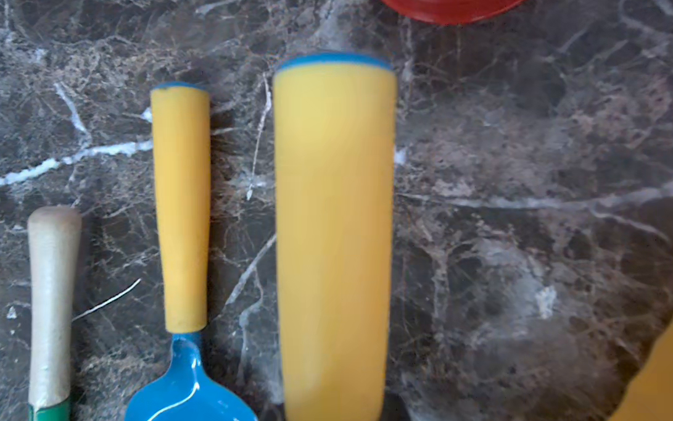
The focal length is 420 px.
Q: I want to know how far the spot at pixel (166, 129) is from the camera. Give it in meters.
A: 0.174 meters
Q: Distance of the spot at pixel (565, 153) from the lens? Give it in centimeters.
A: 16.0 centimeters
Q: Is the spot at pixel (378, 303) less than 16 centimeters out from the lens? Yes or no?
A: yes
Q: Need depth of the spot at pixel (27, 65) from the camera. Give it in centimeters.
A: 22.3 centimeters
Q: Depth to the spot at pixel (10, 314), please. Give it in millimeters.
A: 226 millimeters
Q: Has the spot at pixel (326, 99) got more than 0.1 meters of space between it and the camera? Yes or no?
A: no
